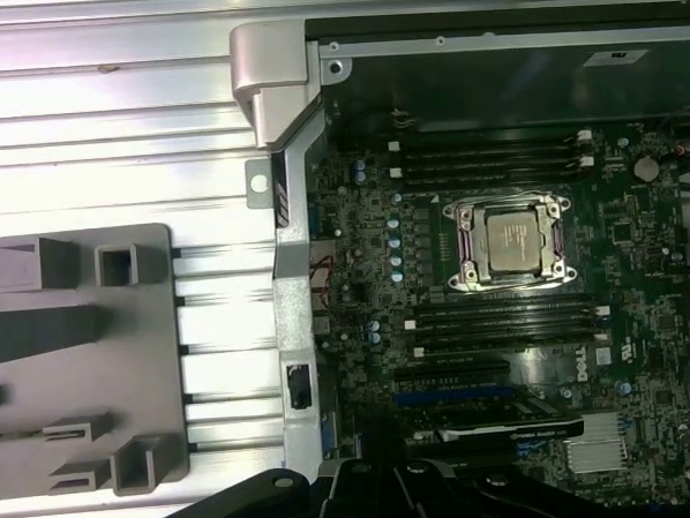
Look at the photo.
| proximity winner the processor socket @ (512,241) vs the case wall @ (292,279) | case wall |
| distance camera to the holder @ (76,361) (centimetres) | 36.4 |
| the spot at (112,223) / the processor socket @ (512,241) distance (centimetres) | 32.2 |
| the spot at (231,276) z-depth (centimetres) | 37.5 |
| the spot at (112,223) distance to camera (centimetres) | 37.7 |
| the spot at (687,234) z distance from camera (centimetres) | 35.4 |
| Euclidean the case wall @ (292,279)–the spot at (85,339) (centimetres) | 23.6 |
